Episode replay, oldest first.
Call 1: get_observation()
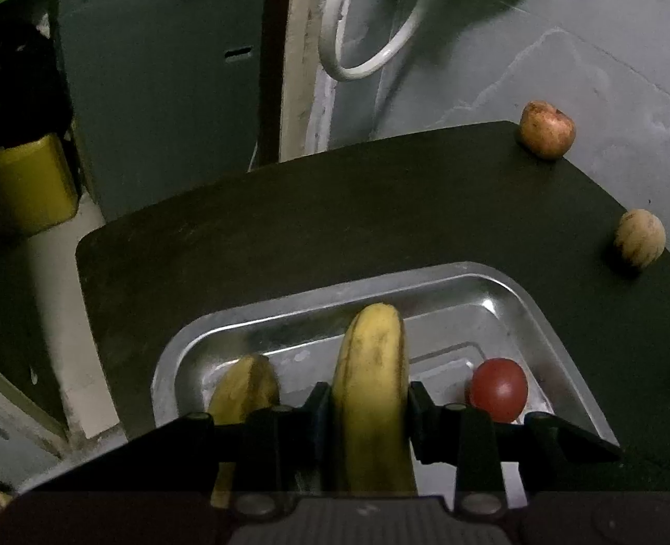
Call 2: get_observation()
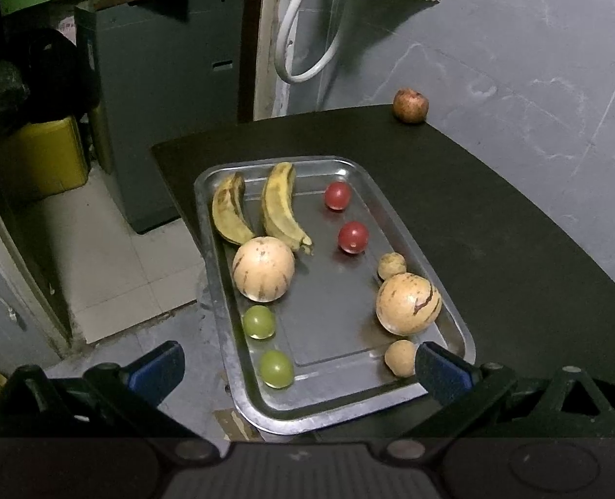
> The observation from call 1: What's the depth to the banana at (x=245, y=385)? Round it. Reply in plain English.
14 centimetres or so.
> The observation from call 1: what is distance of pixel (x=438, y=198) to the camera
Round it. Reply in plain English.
It's 28 centimetres away.
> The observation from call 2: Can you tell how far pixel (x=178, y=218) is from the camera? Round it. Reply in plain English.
The camera is 139 centimetres from pixel (x=178, y=218).
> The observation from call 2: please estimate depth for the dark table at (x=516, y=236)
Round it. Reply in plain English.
It's about 43 centimetres away.
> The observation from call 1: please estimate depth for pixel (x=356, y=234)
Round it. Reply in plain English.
Pixel (x=356, y=234) sits about 24 centimetres away.
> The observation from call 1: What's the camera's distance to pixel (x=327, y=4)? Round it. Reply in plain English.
It's roughly 32 centimetres from the lens.
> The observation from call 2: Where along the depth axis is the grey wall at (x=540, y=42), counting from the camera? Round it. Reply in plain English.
The depth is 38 centimetres.
